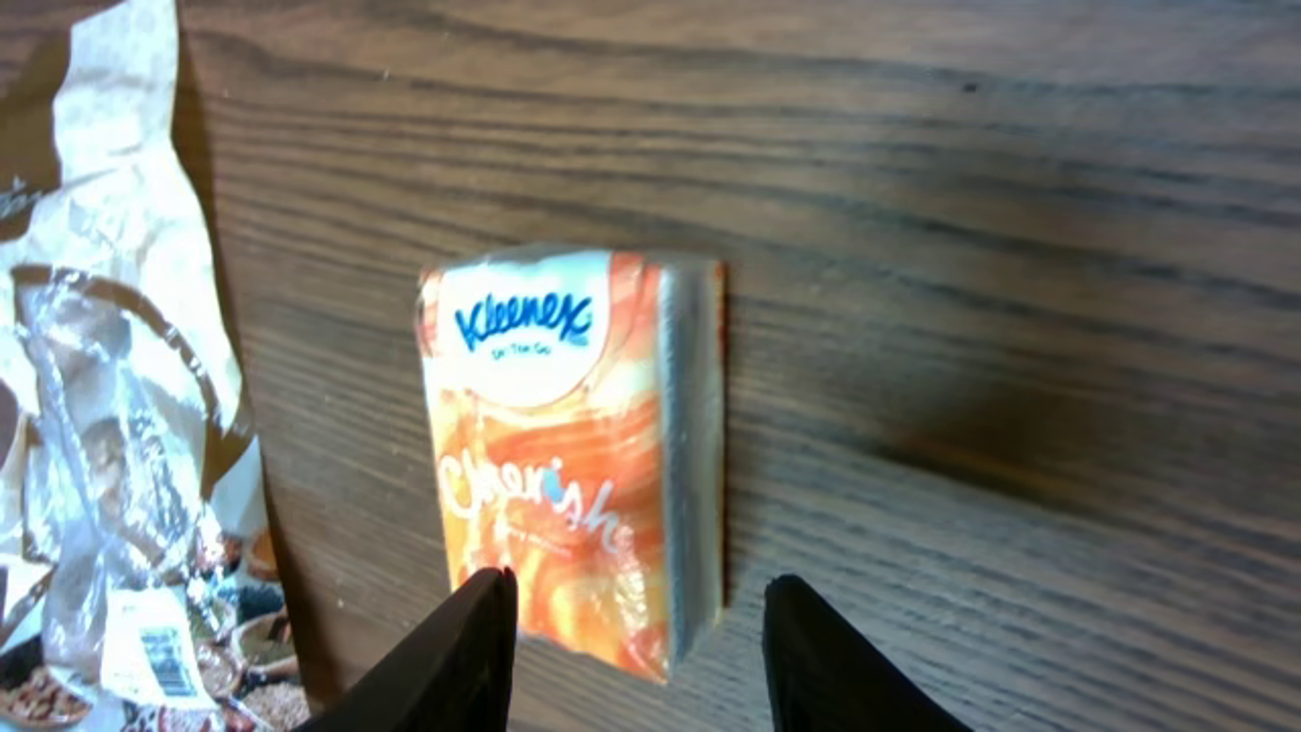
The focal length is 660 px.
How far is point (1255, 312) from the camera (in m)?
0.090
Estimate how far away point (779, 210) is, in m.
0.116
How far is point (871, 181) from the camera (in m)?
0.108
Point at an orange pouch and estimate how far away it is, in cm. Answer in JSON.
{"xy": [572, 336], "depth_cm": 10.8}
